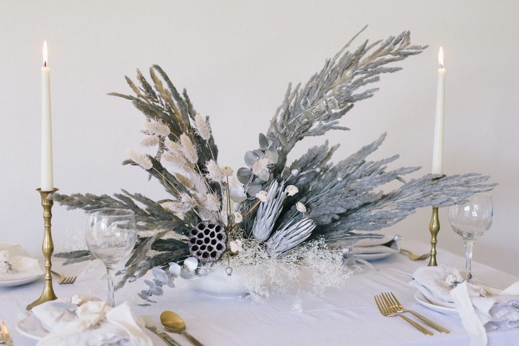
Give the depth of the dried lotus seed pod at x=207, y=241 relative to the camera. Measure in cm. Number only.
138.2

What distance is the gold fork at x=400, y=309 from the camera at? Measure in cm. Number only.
137.4

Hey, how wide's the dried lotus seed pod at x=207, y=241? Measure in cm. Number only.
7.4

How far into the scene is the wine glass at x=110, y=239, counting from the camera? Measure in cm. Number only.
125.5

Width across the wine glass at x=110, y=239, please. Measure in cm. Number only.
8.6

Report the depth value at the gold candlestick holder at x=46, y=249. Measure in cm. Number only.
136.7

